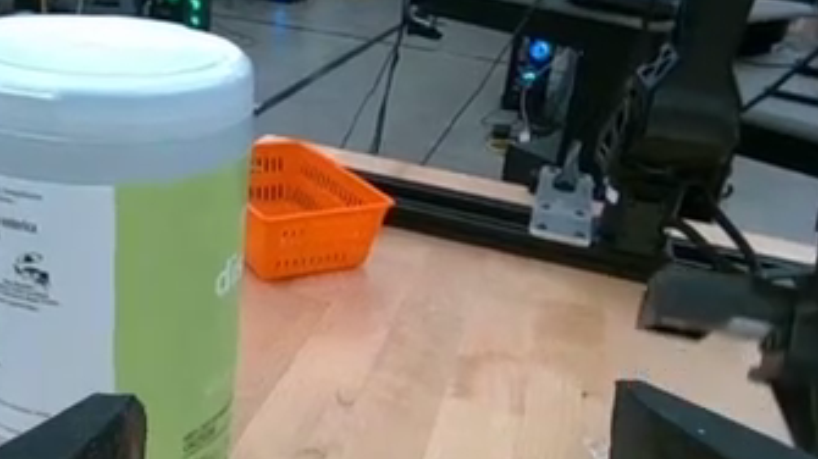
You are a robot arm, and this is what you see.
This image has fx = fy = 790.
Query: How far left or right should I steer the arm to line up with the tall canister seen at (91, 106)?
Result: Left 0.070 meters.
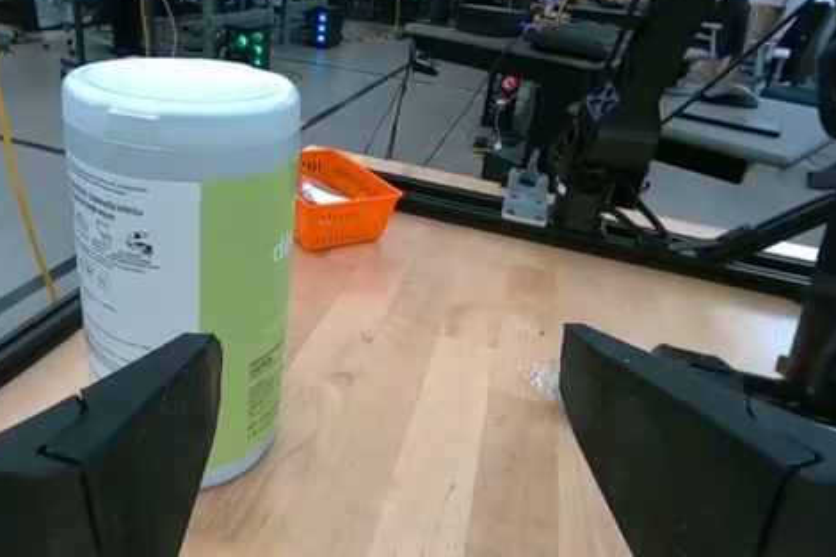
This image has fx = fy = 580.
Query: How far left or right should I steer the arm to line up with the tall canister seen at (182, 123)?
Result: Left 0.070 meters.
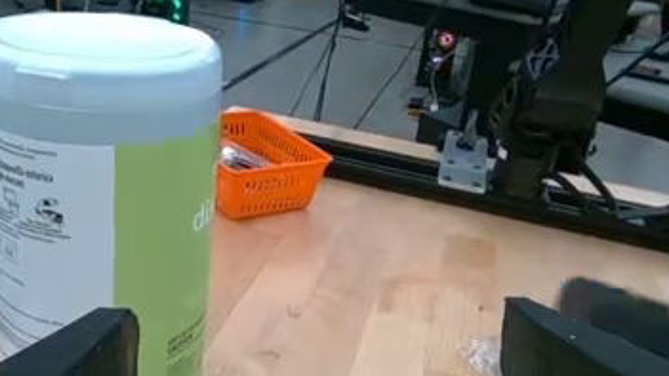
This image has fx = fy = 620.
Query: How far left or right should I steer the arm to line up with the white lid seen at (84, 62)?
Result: Left 0.076 meters.
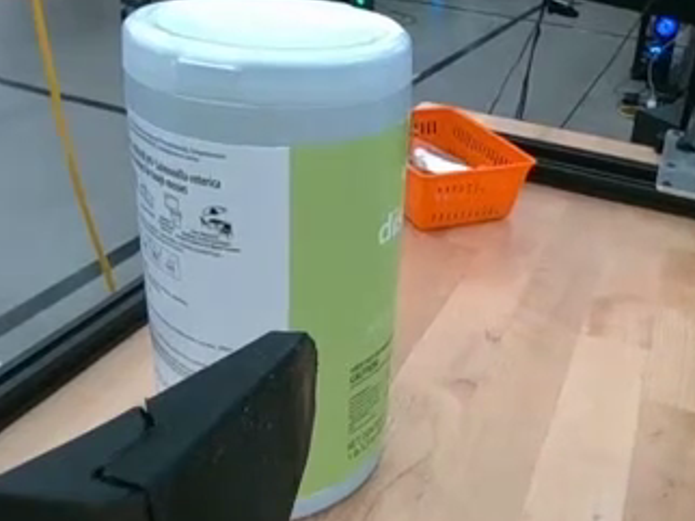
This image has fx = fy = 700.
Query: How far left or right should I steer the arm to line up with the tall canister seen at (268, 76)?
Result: Left 0.070 meters.
